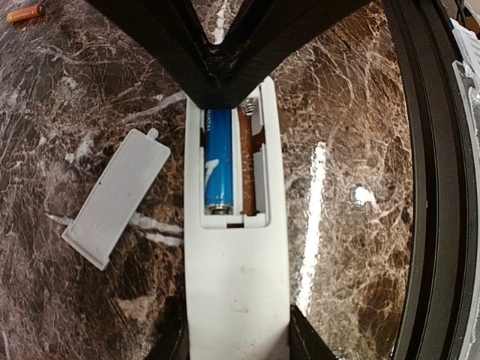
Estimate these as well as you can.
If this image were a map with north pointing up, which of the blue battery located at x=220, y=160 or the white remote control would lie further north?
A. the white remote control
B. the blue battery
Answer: B
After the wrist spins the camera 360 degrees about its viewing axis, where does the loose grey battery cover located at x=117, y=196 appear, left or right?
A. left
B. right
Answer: A
